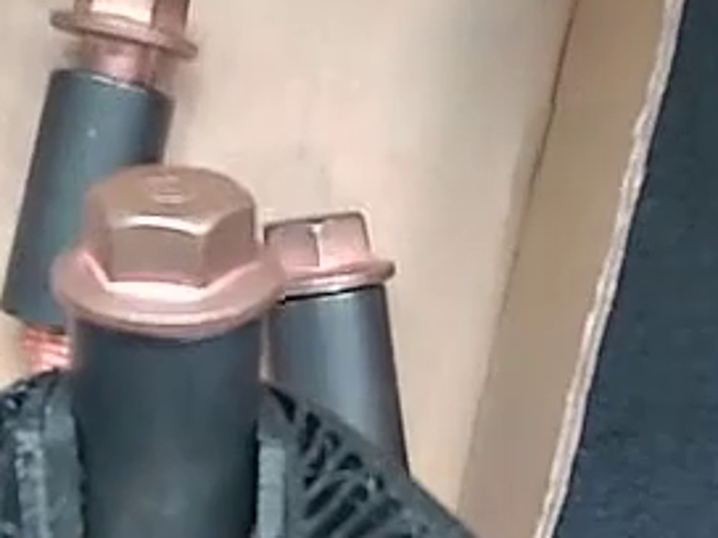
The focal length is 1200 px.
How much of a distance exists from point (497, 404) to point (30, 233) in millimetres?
72

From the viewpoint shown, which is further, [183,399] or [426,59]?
[426,59]

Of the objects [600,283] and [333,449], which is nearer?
[333,449]

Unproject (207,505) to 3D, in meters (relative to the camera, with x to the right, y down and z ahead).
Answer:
(-0.015, 0.024, 0.120)

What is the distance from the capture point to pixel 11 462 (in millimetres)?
111

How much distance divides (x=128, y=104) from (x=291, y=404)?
2.32 inches

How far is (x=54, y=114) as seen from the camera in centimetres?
16.6

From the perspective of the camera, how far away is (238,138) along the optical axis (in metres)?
0.18

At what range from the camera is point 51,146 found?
0.17 metres

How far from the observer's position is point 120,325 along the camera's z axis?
0.11m

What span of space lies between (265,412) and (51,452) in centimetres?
2.3

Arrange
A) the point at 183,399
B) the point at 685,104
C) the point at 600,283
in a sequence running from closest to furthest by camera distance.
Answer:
the point at 183,399, the point at 600,283, the point at 685,104

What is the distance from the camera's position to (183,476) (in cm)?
11.7

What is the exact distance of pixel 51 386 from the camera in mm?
123

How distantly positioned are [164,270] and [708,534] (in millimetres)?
115

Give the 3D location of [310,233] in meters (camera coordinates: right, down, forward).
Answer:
(-0.007, -0.005, 0.172)

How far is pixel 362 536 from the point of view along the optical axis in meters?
0.10

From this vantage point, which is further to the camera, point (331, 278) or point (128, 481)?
point (331, 278)

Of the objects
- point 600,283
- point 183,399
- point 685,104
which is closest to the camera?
point 183,399

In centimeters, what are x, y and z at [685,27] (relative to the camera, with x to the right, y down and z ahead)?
(4.9, -3.7, 19.1)

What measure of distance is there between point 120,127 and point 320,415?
0.203 feet

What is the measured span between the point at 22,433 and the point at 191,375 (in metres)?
0.02

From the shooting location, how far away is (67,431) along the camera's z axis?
0.12m
